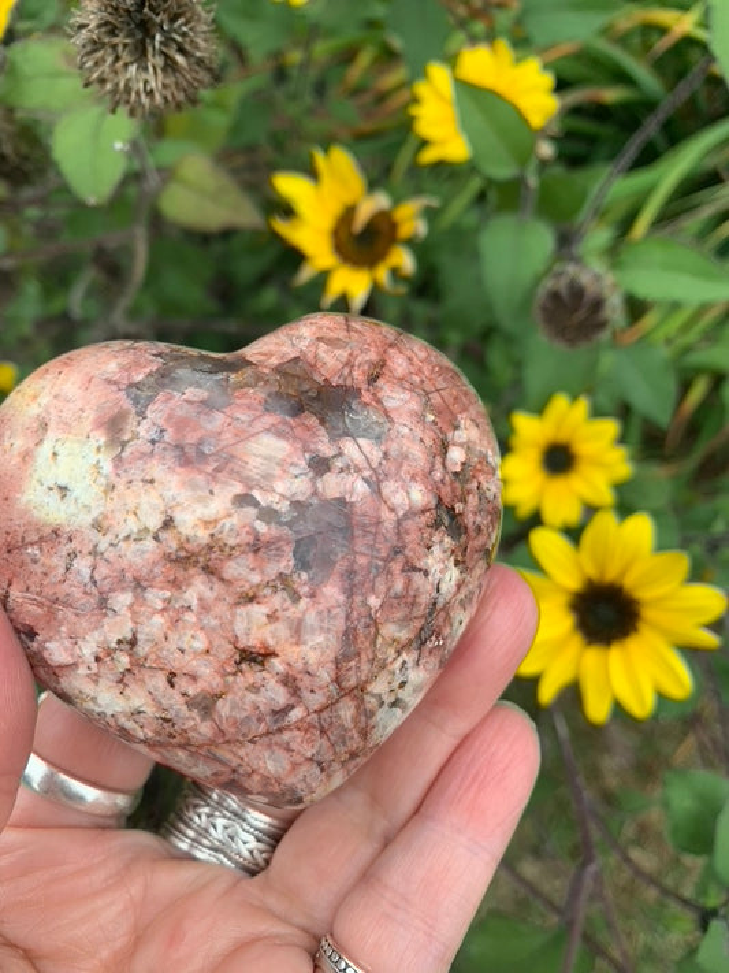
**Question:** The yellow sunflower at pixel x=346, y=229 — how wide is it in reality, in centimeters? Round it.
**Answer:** ~5 centimeters

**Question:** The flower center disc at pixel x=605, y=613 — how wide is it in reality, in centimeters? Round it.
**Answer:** ~2 centimeters

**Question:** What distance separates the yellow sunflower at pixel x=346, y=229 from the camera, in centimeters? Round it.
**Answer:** ~45 centimeters

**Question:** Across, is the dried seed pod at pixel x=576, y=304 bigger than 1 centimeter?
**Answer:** yes

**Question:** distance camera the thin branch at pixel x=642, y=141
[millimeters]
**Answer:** ~418 millimeters

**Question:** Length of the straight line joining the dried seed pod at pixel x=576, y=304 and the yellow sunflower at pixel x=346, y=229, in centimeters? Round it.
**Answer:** ~8 centimeters

